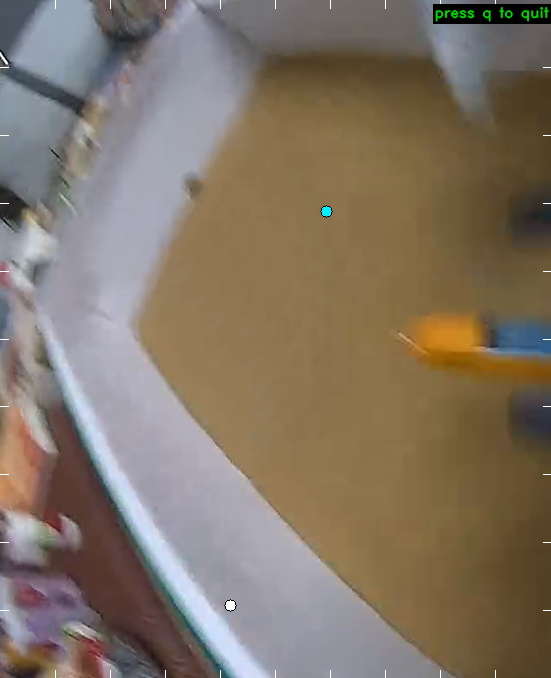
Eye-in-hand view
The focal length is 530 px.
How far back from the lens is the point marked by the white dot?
0.200 m.
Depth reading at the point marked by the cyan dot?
0.333 m.
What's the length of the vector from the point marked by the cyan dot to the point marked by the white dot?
0.240 m.
